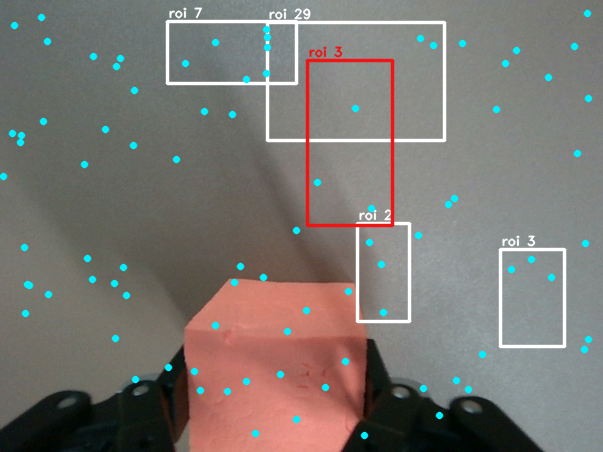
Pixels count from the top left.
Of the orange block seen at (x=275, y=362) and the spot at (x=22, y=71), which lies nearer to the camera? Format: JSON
{"answer": "orange block seen at (x=275, y=362)"}
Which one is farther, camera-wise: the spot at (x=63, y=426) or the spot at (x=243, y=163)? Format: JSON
{"answer": "spot at (x=243, y=163)"}
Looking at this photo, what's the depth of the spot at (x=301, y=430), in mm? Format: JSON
{"answer_mm": 126}
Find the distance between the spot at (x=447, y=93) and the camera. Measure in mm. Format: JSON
{"answer_mm": 155}
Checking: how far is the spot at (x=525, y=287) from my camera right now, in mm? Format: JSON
{"answer_mm": 165}
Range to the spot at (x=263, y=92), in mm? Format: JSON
{"answer_mm": 160}
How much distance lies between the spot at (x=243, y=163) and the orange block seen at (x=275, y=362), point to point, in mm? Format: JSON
{"answer_mm": 88}
